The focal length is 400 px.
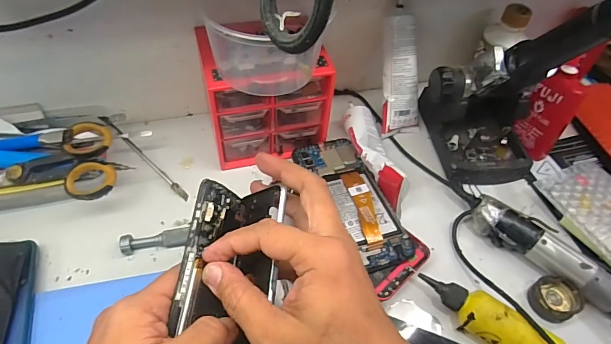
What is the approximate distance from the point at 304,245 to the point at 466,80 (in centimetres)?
29.4

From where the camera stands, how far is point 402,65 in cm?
45.7

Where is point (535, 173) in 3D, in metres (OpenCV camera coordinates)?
(0.272, 0.002, 0.470)

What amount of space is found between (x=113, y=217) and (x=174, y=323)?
19.1 cm

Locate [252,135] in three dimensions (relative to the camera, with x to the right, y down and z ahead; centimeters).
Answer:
(-5.7, -3.9, 42.8)

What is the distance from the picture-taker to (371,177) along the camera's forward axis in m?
0.42

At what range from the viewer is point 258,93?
0.38 meters

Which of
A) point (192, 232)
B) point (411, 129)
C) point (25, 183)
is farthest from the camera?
point (411, 129)

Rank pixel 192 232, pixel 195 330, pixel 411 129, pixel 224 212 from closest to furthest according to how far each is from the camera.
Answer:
pixel 195 330 < pixel 192 232 < pixel 224 212 < pixel 411 129

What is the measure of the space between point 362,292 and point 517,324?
17.0cm

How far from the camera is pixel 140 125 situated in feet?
1.58

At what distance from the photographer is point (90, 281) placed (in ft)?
1.20

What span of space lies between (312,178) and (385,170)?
14.6cm

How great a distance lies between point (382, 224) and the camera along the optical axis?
1.261 feet

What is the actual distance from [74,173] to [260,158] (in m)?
0.19

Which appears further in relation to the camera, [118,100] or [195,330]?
[118,100]

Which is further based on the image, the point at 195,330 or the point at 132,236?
the point at 132,236

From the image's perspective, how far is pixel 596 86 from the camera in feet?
1.91

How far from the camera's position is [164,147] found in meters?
0.47

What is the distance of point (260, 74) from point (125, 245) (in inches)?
7.99

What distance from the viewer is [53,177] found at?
0.37 meters

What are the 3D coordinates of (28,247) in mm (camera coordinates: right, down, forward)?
(-249, 68, 356)

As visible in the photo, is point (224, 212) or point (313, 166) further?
point (313, 166)
